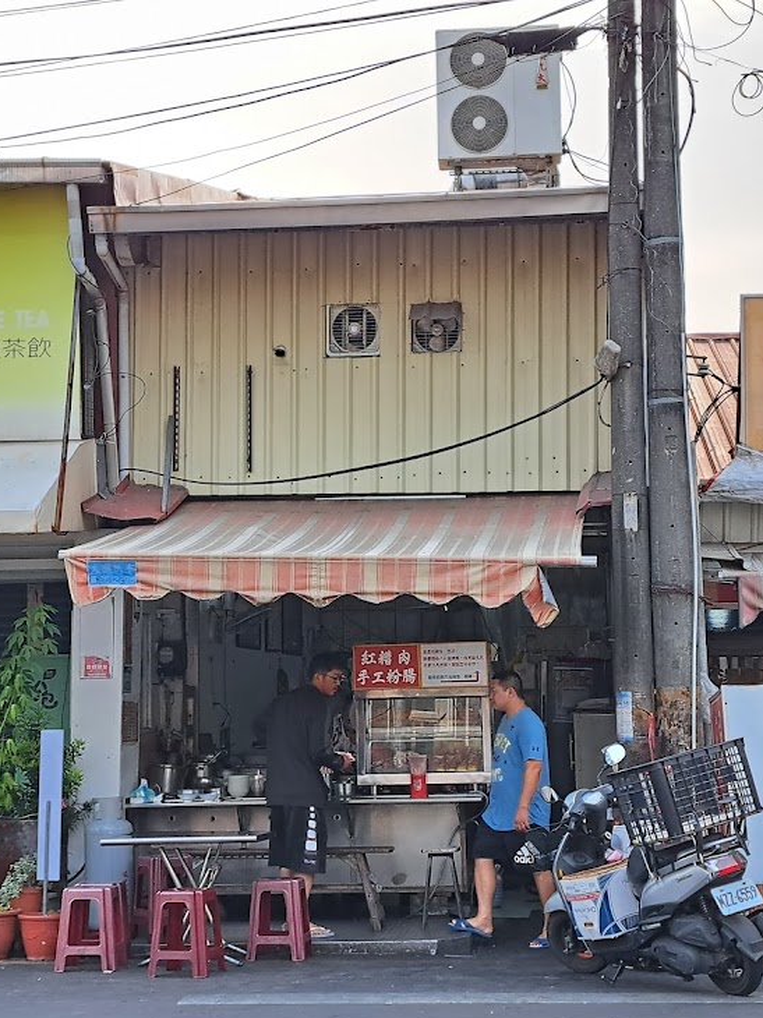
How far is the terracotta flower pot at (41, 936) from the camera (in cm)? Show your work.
Edges: (38, 912), (38, 961)
True size ≈ 33.4 cm
Size in the image = 961 - 912 = 49 px
Focal length ≈ 1610 px
Distance from the camera = focal length * true size / size in the image = 1610 * 33.4 / 49 = 1097.4 cm
